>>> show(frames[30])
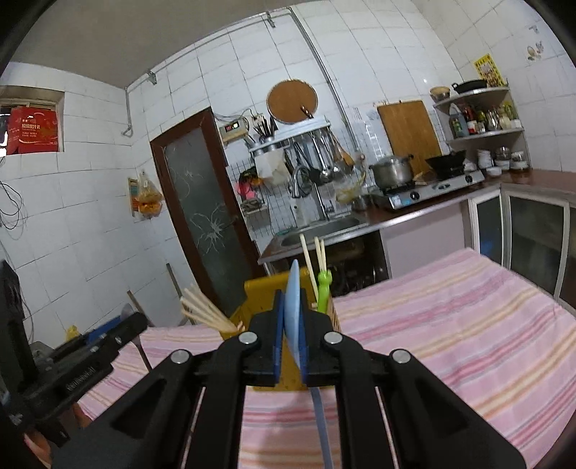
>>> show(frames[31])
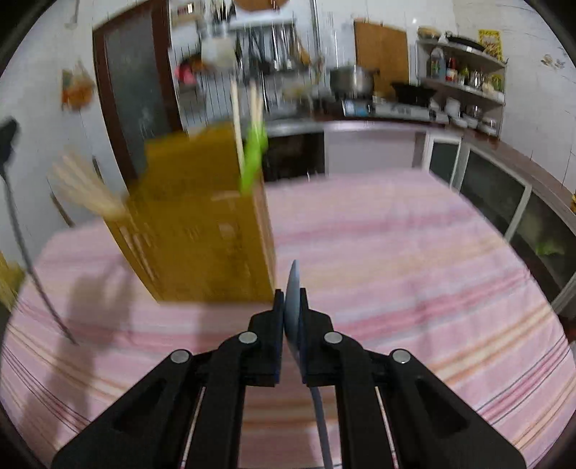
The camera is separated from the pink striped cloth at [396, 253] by 10 inches.
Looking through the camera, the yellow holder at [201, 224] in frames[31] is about 6 inches away.
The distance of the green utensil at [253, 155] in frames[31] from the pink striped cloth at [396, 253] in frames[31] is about 8 inches.
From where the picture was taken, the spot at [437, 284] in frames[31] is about 8 inches away.
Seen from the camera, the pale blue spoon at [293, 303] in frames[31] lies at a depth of 4 inches.
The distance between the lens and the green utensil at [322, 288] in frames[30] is 11 inches.
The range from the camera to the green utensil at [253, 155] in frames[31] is 7 inches.
